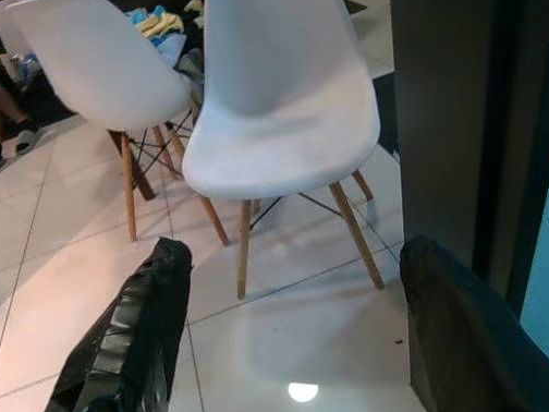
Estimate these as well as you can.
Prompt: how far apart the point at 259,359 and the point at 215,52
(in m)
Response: About 0.709 m

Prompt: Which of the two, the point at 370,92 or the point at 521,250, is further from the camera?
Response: The point at 370,92

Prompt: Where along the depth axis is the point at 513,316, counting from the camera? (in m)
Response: About 0.078 m

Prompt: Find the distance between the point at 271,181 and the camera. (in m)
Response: About 0.842 m

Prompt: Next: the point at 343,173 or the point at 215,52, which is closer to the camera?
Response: The point at 343,173

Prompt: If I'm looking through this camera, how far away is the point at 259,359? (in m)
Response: About 0.999 m

